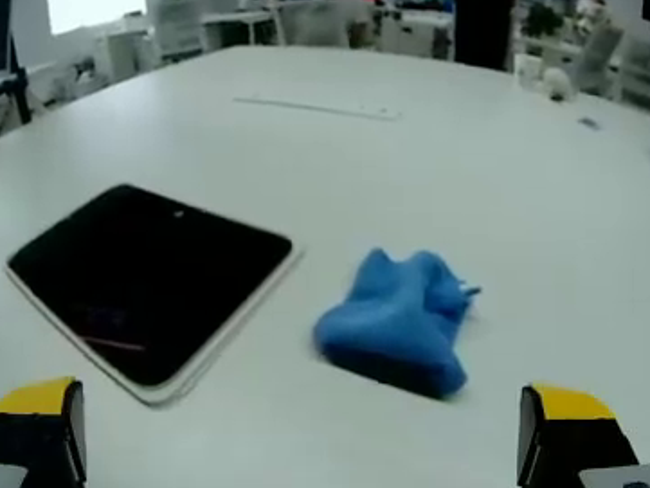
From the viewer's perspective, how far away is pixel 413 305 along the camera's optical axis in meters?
0.201

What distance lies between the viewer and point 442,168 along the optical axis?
410 millimetres

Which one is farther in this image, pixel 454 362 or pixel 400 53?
pixel 400 53

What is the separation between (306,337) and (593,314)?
21.4 centimetres

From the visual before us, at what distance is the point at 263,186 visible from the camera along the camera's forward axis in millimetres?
372

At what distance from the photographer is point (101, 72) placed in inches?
155.24

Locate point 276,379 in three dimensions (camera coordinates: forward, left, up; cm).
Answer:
(20.1, 2.6, -7.5)

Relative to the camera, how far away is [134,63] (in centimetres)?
386.1

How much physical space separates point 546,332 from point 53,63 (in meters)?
5.177

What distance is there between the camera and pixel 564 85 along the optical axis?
0.751m

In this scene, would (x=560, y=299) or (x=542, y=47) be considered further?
(x=542, y=47)

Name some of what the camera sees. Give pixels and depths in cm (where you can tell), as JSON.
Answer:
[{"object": "mirror", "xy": [152, 281]}, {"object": "crumpled blue cleaning cloth", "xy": [397, 321], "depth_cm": 19.4}]

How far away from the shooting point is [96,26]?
377.0 cm

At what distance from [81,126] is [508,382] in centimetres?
71.2

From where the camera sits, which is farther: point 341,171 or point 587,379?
point 341,171

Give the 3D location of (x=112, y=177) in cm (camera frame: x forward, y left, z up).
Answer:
(39.0, 24.8, 7.6)

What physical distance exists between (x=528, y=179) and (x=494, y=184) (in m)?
0.057

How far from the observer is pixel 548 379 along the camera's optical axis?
0.193m
